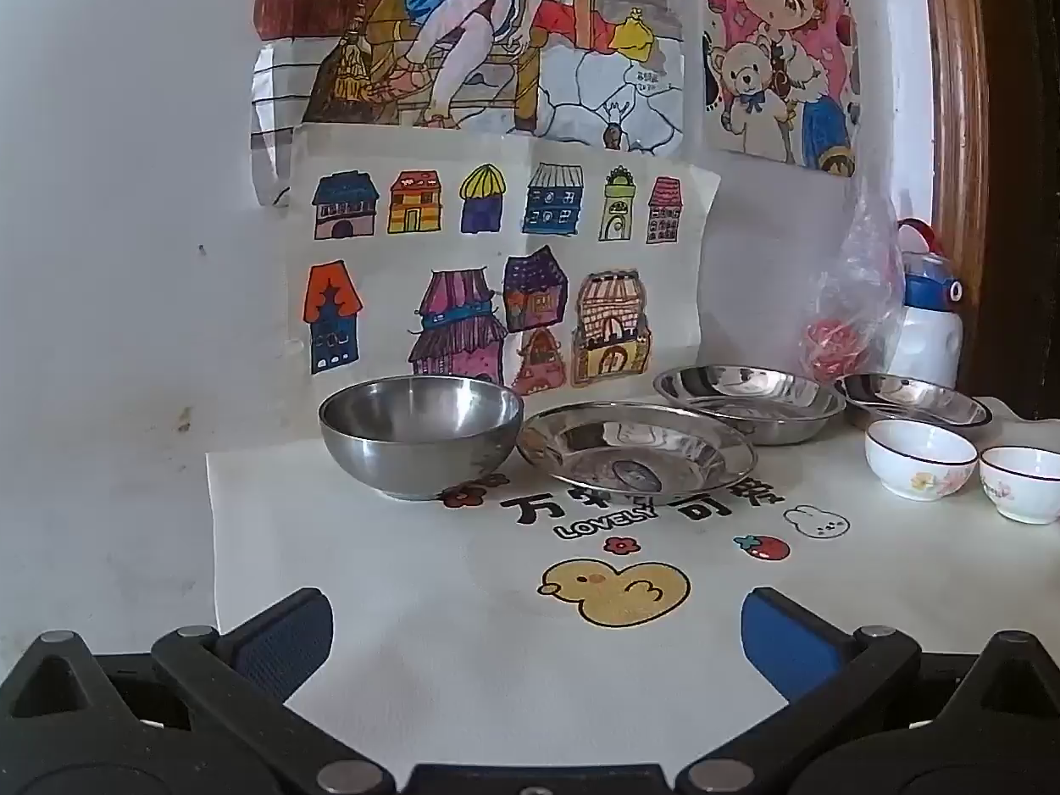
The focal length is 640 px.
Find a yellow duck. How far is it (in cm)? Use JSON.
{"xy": [614, 592], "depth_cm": 29.5}
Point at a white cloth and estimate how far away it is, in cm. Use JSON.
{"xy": [359, 536], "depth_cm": 33.4}
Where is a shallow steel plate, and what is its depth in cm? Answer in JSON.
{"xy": [635, 452], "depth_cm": 45.1}
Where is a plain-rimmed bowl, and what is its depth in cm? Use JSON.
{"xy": [1031, 481], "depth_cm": 31.6}
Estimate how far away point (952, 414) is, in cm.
51.0
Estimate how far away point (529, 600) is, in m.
0.287
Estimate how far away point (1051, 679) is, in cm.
6.6
